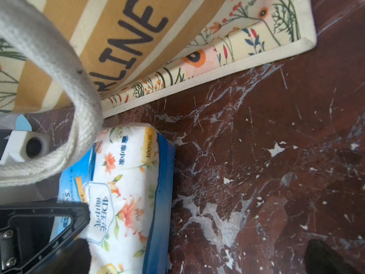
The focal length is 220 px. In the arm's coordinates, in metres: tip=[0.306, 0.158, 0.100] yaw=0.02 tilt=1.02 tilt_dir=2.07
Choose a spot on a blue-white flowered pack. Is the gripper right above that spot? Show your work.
Blue-white flowered pack: at (124, 214)
Going straight down, the gripper lands at: (271, 238)
Offset right in the image ≈ -0.086 m
Offset up in the image ≈ 0.015 m
Image right, in the arm's axes = (cos(yaw), sin(yaw)) = (cos(0.02), sin(0.02)) = (1.000, 0.020)
Image up, in the arm's axes = (-sin(yaw), cos(yaw)) = (-0.020, 1.000)
Move = offset right × image right + offset up × image up = -0.086 × (1.000, 0.020) + 0.015 × (-0.020, 1.000) = (-0.086, 0.013) m
Target = tip + move = (0.306, 0.158) + (-0.086, 0.013) = (0.220, 0.171) m
Length of the move = √((-0.086)² + 0.013²) = 0.087 m
Lined up (within 0.02 m)? 0.087 ≥ 0.02, so no
